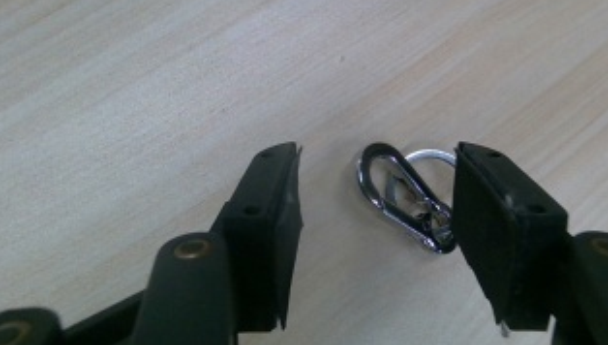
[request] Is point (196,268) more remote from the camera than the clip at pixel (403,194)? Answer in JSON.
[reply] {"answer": false}
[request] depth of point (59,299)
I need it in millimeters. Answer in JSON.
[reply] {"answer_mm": 135}
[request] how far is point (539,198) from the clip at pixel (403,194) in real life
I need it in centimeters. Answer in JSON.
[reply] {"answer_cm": 7.7}
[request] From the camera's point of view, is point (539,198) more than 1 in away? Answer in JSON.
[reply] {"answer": true}
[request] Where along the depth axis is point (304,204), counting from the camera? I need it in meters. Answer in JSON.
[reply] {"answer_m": 0.146}
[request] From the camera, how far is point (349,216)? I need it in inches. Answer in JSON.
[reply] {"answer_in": 5.8}
